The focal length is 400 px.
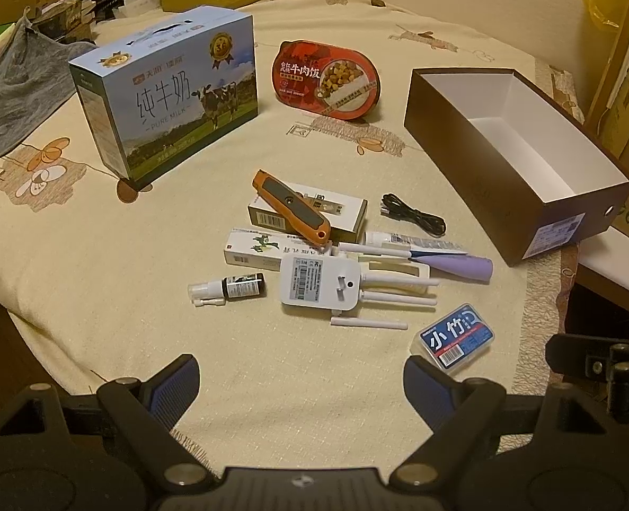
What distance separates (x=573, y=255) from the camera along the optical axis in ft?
1.689

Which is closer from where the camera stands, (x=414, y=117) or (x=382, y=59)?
(x=414, y=117)

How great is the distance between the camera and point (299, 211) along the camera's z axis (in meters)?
0.474

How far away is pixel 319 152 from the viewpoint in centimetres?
63.6

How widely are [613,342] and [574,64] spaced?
1.264 metres

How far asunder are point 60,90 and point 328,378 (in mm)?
952

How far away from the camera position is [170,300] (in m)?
0.453

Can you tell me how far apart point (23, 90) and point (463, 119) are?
3.376ft

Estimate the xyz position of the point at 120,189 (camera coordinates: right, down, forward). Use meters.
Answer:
(-0.310, -0.108, 0.575)

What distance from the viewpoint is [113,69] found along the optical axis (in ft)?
1.393

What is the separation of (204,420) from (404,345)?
0.755 ft

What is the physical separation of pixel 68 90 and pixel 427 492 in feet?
3.575

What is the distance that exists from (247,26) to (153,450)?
2.113 ft

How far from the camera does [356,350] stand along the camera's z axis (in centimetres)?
42.2

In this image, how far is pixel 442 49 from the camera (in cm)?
96.9

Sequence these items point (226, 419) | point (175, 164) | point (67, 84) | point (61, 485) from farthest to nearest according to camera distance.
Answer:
point (67, 84) → point (175, 164) → point (226, 419) → point (61, 485)

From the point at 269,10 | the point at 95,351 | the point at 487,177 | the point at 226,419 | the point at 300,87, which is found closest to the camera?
the point at 226,419

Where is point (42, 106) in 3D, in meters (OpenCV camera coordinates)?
(-0.670, -0.375, 0.760)

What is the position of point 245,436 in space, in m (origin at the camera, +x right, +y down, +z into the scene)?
(-0.068, 0.178, 0.358)

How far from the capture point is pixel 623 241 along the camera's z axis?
61.6 cm

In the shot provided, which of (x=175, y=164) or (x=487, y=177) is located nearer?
(x=487, y=177)

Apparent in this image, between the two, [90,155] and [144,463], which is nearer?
[144,463]

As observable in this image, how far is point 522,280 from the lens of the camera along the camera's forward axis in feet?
1.597
